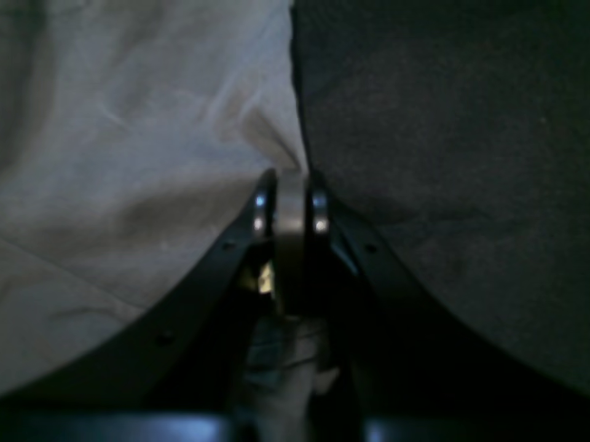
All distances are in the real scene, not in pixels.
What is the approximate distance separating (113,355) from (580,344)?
0.17 m

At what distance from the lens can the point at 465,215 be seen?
0.14 meters

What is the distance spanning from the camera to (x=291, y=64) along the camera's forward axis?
0.14 meters

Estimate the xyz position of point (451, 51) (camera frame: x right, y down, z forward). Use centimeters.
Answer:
(6.5, -7.1, 13.9)

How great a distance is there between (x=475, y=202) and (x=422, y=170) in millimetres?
26

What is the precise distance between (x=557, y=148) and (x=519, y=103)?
0.03 meters

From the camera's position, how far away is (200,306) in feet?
0.22

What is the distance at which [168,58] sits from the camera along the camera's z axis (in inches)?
5.63

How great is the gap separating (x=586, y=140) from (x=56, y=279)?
0.734ft

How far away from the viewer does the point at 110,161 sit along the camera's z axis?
142 mm

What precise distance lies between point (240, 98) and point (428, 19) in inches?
3.36

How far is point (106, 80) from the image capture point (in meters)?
0.14

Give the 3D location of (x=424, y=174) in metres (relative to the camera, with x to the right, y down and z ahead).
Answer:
(0.054, -0.019, 0.140)

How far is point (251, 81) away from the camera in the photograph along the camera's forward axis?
0.14 metres

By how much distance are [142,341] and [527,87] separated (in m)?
0.17

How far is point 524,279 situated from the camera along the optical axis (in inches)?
5.43

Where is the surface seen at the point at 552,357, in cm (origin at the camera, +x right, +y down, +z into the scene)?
(10.7, 5.7, 13.7)

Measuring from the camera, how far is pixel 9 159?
0.14 metres
